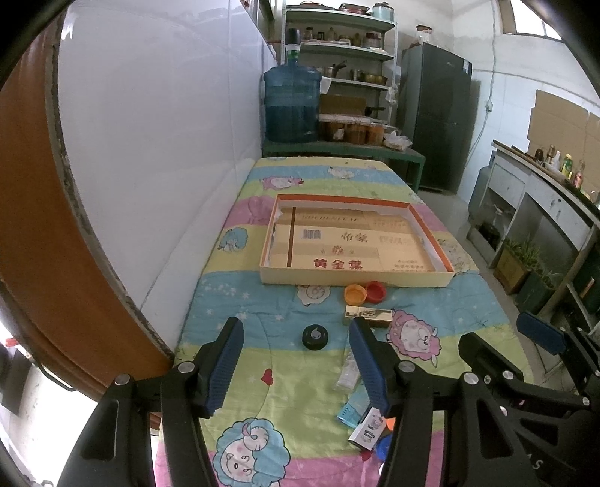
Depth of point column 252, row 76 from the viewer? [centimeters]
60.9
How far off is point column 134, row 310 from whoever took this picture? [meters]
0.179
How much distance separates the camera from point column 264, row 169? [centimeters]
70.6
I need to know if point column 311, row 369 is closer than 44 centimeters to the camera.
Yes
